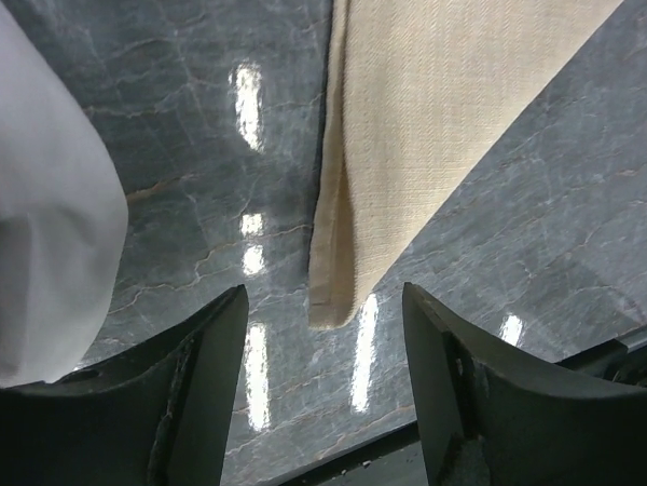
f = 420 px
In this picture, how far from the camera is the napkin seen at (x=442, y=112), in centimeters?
The distance from the camera to the napkin seen at (x=442, y=112) is 17.6 centimeters.

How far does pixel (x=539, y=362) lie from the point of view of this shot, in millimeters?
Measured from the camera, pixel (x=539, y=362) is 83 millimeters away.

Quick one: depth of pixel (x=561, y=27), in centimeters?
In camera coordinates, pixel (x=561, y=27) has a depth of 18.3 centimeters.

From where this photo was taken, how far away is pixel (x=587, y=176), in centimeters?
The camera is separated from pixel (x=587, y=176) by 25.7 centimeters.

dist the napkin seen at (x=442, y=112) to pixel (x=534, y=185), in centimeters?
The straight-line distance between the napkin seen at (x=442, y=112) and pixel (x=534, y=185) is 9.5 centimeters.

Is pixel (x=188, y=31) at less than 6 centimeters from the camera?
No

